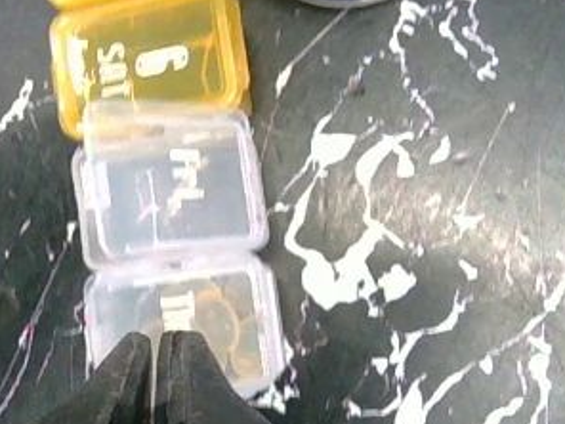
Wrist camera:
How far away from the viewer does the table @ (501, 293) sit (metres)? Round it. 0.17
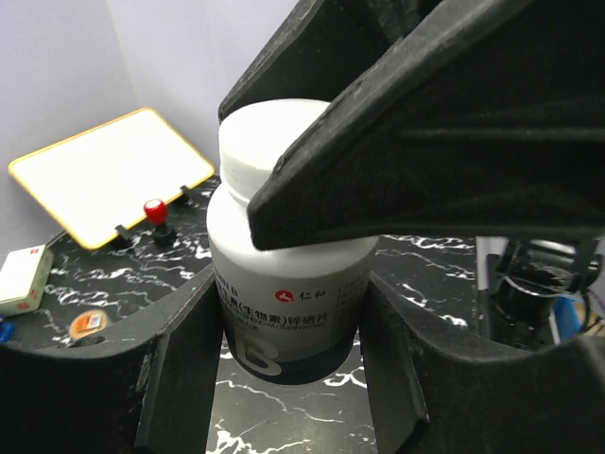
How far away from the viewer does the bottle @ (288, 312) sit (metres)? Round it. 0.10
